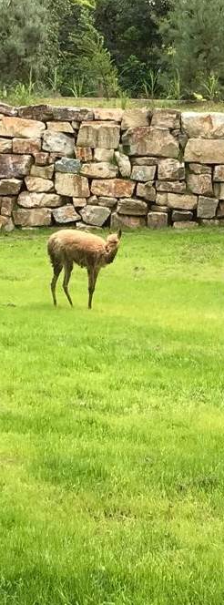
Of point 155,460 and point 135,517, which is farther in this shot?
point 155,460

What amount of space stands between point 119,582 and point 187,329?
5528mm

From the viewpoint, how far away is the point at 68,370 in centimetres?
659

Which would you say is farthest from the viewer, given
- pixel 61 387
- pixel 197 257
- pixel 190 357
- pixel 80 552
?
pixel 197 257

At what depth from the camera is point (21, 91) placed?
19.1 metres

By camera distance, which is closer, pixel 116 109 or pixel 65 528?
pixel 65 528

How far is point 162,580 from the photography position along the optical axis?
3.07m

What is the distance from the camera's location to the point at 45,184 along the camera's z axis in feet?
58.9

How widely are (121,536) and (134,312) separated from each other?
6.14 m

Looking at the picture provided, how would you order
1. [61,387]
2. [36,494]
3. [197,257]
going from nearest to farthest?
[36,494]
[61,387]
[197,257]

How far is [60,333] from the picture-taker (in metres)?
8.12

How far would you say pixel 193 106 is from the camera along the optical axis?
63.9 ft

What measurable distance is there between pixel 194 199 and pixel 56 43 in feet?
40.2

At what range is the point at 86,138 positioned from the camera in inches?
707

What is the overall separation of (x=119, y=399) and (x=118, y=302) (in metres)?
4.78

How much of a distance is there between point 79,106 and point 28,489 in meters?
16.0

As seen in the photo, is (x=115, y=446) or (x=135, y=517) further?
(x=115, y=446)

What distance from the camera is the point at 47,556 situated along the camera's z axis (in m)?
3.24

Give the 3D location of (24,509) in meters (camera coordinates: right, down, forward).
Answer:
(-0.41, 0.98, 3.74)

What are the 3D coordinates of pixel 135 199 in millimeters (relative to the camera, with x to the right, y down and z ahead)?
(532, -2348, 18005)

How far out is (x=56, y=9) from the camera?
92.2ft

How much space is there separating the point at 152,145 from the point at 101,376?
40.1 feet

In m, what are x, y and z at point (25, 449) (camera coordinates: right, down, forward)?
(-0.51, 0.86, 4.62)
